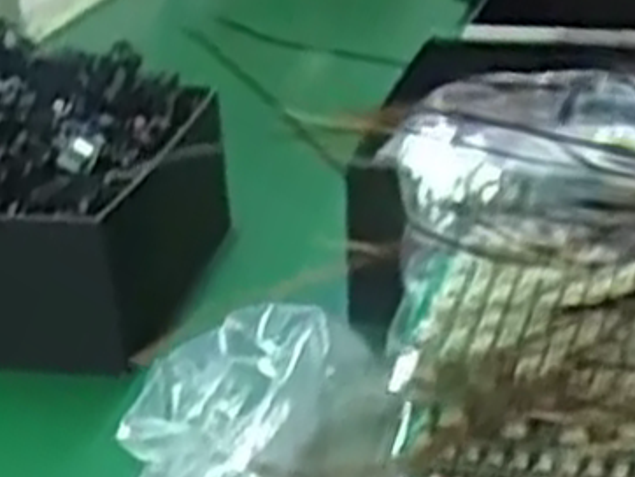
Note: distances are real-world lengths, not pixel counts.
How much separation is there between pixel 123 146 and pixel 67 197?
0.235 feet

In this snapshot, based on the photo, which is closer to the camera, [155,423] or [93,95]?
[155,423]

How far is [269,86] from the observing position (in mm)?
1766

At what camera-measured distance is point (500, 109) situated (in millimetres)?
631

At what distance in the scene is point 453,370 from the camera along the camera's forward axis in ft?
1.324

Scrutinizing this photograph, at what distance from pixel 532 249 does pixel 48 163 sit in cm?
25.1

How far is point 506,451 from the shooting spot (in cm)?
41.5

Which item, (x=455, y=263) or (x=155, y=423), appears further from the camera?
(x=455, y=263)

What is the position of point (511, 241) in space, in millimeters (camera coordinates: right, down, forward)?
(80, 2, 560)

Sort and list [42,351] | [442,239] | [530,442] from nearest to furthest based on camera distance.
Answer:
[530,442], [442,239], [42,351]

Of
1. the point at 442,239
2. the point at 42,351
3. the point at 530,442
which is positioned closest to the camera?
the point at 530,442

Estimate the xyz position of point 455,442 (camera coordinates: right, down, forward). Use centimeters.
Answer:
(4.4, 6.5, 41.9)

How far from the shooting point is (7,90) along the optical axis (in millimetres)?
673

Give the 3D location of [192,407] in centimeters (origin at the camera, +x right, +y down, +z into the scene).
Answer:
(-4.2, 5.7, 43.7)

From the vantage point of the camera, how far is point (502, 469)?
1.378 ft

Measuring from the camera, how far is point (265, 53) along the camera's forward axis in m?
1.707

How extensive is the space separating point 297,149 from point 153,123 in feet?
3.607

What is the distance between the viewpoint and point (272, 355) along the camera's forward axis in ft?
1.395

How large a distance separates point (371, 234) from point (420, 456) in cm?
24.0

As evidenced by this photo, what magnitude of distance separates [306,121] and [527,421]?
53.70 inches

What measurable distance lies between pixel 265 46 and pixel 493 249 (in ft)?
3.811

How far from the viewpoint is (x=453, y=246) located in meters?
0.568
